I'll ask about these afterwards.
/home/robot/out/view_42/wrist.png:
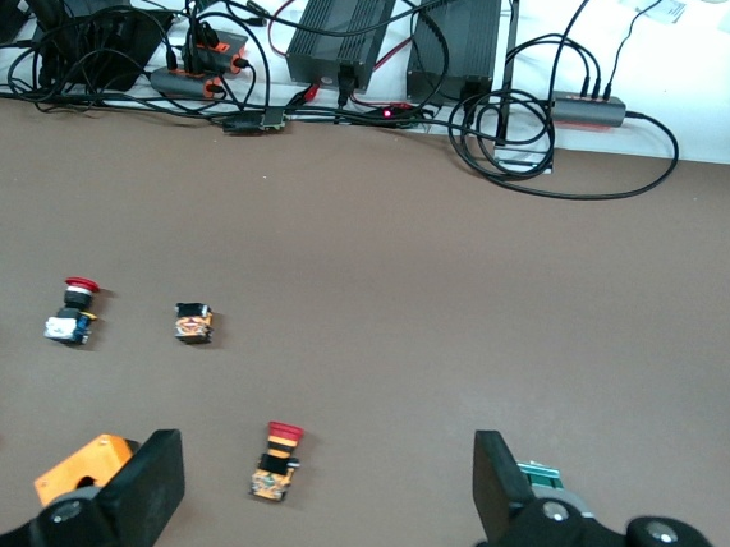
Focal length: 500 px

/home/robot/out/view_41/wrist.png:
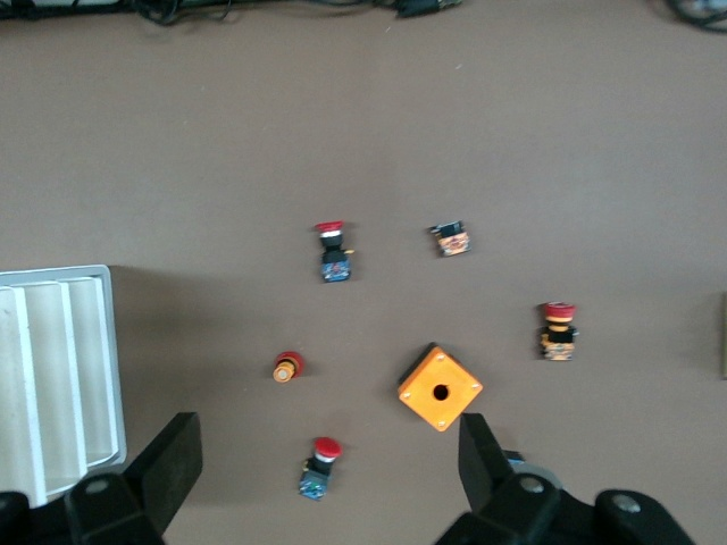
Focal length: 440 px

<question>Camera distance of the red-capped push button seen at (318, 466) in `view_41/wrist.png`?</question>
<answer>approx. 60.5 cm</answer>
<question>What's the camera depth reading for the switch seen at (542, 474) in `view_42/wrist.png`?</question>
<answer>approx. 47.4 cm</answer>
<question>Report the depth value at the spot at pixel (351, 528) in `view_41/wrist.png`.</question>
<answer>approx. 63.4 cm</answer>
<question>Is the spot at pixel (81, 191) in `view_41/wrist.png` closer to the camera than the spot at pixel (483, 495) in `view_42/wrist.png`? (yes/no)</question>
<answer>no</answer>
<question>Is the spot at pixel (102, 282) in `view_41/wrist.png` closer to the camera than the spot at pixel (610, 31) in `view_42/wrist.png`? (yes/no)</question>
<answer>yes</answer>
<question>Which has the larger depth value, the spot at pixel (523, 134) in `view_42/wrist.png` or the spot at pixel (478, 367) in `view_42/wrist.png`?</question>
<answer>the spot at pixel (523, 134) in `view_42/wrist.png`</answer>
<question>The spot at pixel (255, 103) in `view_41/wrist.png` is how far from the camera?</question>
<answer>approx. 58.9 cm</answer>
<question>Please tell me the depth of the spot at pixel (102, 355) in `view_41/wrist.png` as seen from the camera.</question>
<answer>approx. 59.6 cm</answer>
